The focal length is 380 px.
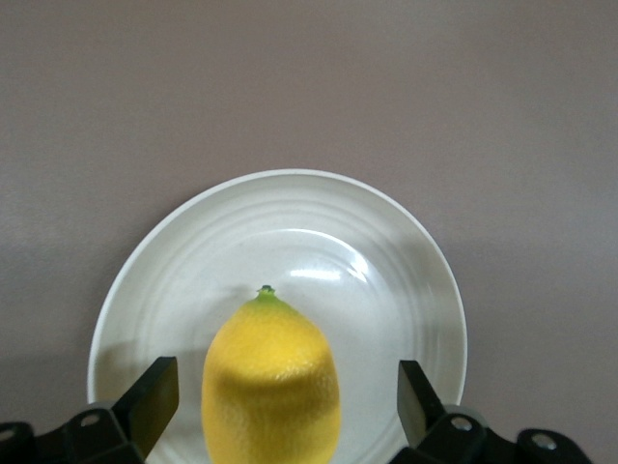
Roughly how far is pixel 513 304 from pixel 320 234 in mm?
153

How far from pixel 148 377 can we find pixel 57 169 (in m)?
0.12

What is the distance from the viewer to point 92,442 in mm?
97

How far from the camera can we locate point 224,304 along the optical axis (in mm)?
195

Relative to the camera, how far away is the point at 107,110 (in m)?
0.19

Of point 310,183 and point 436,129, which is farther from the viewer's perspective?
point 436,129

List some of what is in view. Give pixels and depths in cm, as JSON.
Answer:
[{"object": "yellow lemon", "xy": [269, 359], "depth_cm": 15.3}]

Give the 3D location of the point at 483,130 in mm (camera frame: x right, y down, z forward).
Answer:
(118, -73, 256)

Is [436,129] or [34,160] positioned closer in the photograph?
[34,160]

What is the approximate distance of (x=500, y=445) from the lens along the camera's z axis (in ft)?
0.34

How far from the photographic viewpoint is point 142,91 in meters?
0.19

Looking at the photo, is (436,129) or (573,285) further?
(573,285)

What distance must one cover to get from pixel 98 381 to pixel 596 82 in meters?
0.39

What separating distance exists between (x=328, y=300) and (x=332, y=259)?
0.076 ft

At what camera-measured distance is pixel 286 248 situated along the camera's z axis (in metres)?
0.20

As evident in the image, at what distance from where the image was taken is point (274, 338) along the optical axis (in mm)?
159

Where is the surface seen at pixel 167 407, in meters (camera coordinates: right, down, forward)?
(-0.055, 0.066, 0.142)

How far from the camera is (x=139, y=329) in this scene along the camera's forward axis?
6.98 inches
